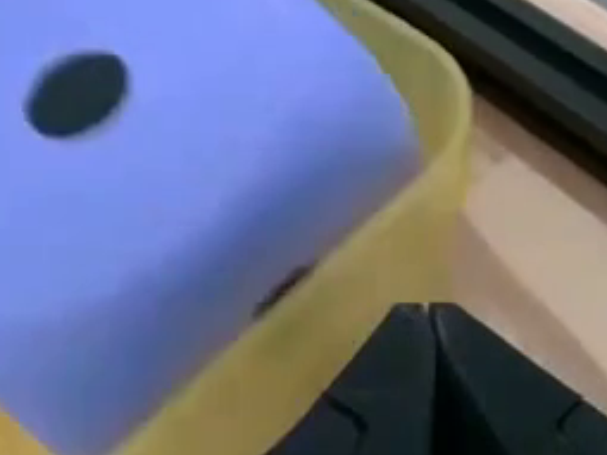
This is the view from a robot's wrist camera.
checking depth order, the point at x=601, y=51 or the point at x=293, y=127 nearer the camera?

point at x=293, y=127

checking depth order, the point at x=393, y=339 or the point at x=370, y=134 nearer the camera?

point at x=393, y=339

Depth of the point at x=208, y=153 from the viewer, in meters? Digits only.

0.111

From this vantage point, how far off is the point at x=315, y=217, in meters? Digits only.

0.117

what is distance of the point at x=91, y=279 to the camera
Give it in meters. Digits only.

0.106

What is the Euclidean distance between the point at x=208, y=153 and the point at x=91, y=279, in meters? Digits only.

0.023

